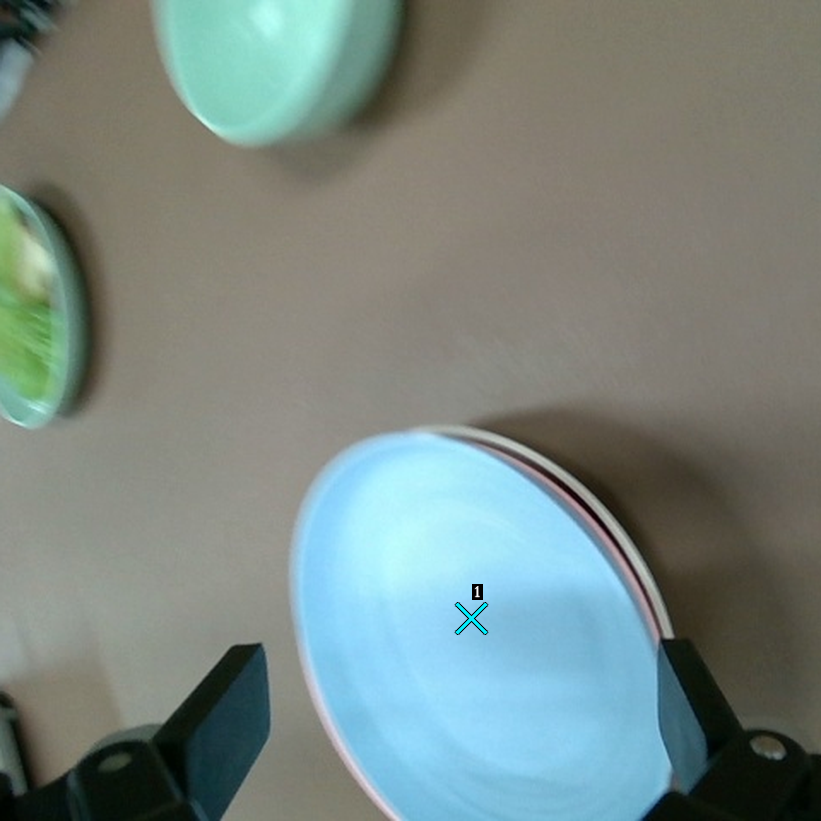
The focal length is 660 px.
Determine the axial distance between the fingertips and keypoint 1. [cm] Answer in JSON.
{"estimate_cm": 12.5}
